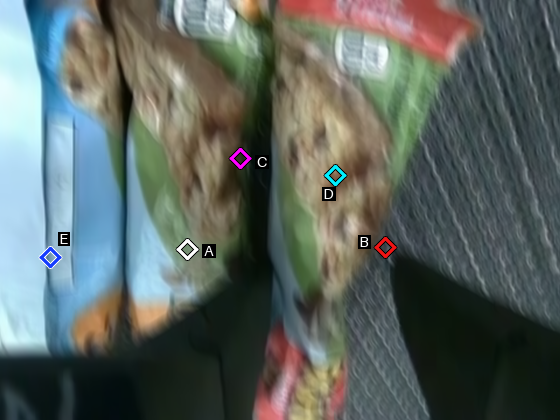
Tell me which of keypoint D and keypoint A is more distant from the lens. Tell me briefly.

Of keypoint D and keypoint A, the one sitting further away is keypoint A.

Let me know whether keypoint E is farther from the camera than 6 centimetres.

Yes

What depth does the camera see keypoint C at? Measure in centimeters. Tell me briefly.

The estimated depth of keypoint C from the camera is 8.5 centimetres.

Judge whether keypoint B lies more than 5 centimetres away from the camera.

Yes

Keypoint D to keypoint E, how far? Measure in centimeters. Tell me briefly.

The vector from keypoint D to keypoint E has a length of 7.0 centimetres.

